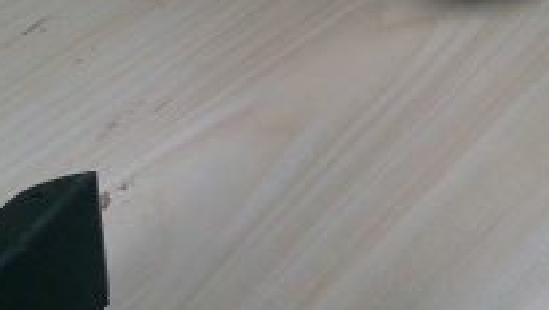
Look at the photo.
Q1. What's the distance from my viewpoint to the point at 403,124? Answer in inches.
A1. 8.6 in

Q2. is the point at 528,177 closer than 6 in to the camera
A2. no

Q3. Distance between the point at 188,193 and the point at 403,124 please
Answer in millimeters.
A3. 83 mm

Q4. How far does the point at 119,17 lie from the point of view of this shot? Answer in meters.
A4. 0.238 m

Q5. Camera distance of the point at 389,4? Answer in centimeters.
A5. 24.6 cm

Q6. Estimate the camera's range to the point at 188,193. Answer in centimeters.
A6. 20.2 cm

